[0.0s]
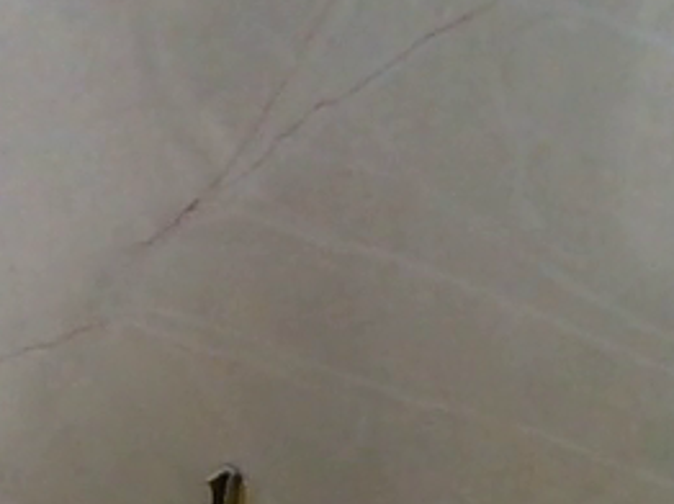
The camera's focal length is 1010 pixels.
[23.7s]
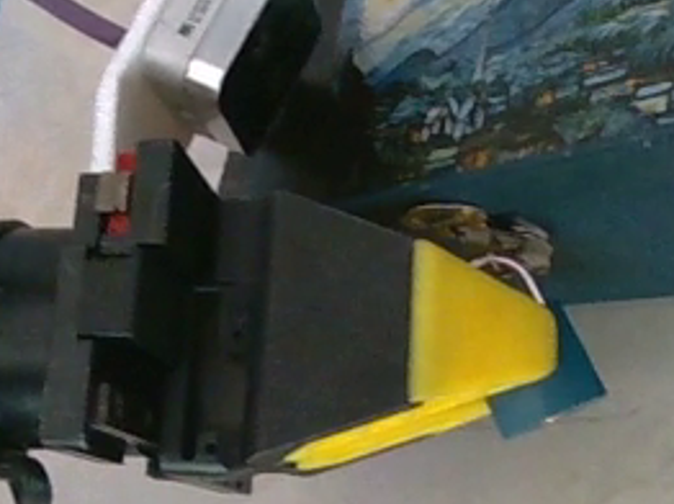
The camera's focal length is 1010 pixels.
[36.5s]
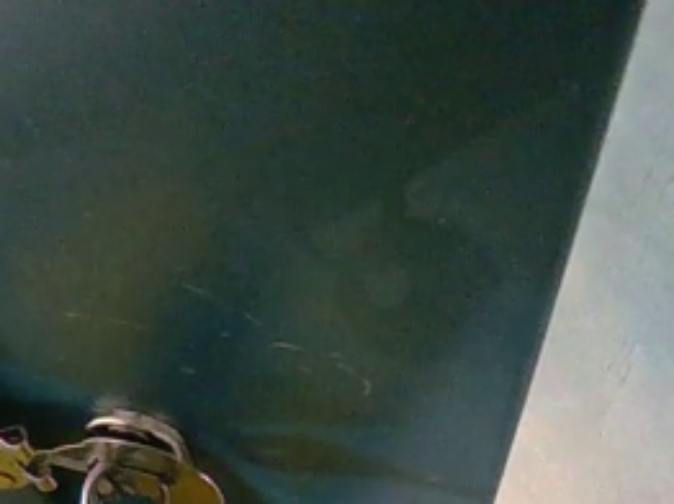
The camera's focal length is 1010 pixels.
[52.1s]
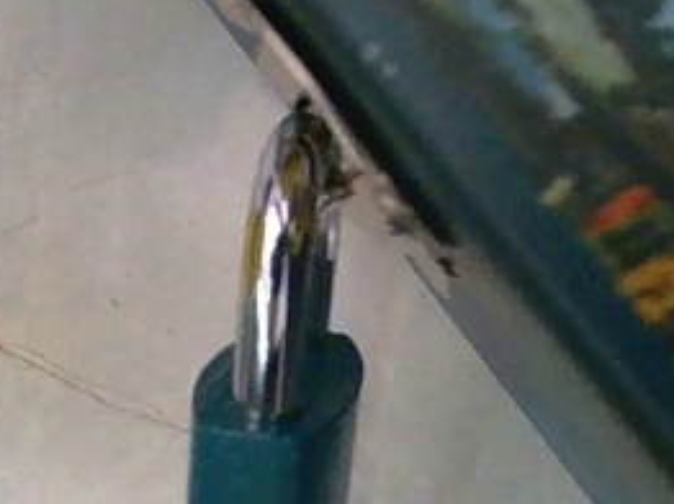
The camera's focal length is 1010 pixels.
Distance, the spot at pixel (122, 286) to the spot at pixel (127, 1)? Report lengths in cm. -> 3.9
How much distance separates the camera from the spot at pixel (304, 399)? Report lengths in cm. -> 6.7
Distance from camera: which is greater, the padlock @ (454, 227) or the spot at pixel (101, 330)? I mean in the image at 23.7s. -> padlock @ (454, 227)
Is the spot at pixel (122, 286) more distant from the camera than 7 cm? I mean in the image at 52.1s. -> Yes.
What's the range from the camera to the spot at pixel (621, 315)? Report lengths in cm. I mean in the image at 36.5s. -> 21.2
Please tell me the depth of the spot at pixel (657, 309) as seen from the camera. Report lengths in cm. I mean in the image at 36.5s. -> 19.6
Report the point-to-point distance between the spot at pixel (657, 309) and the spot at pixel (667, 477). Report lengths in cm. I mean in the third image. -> 3.9
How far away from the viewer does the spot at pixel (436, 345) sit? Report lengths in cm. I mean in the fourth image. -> 12.5
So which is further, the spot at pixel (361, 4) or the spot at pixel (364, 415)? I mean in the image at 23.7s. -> spot at pixel (361, 4)
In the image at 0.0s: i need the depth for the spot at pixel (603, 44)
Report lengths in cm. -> 7.5
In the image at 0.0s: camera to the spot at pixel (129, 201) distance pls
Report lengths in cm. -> 8.0
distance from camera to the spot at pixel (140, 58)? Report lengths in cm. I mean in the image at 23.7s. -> 24.1
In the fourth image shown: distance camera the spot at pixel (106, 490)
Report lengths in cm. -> 12.8
